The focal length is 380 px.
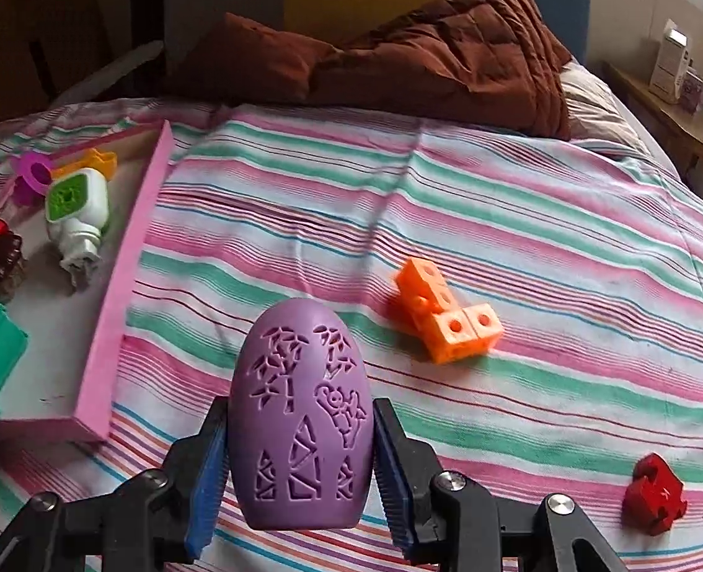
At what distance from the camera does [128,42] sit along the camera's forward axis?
3.541ft

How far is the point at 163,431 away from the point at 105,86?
0.910 meters

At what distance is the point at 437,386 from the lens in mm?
190

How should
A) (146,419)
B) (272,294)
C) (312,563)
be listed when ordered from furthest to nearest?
(272,294), (146,419), (312,563)

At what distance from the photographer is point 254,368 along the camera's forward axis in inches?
4.03

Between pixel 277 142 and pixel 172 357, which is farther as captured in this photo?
pixel 277 142

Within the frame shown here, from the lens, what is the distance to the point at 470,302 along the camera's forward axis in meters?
0.229

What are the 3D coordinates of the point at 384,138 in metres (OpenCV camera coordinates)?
(0.035, -0.142, 0.350)

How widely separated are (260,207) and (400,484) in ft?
0.751

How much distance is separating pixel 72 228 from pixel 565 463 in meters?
0.330

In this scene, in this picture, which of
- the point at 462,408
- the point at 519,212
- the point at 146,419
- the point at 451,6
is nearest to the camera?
the point at 146,419

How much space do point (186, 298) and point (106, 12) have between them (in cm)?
157.7

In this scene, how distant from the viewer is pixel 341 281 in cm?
23.0

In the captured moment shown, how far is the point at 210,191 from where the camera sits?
0.905 feet

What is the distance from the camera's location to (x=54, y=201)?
8.09 inches

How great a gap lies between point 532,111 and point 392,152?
20.3cm

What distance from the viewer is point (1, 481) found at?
118 millimetres

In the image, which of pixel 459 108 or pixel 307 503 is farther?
pixel 459 108

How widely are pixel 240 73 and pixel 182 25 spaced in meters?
0.743

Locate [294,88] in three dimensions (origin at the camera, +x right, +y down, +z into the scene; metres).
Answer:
(-0.055, -0.213, 0.367)

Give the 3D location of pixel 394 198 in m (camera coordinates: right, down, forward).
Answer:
(0.033, -0.065, 0.281)

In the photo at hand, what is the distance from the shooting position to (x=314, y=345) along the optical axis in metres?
0.106

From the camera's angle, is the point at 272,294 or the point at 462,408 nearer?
the point at 462,408
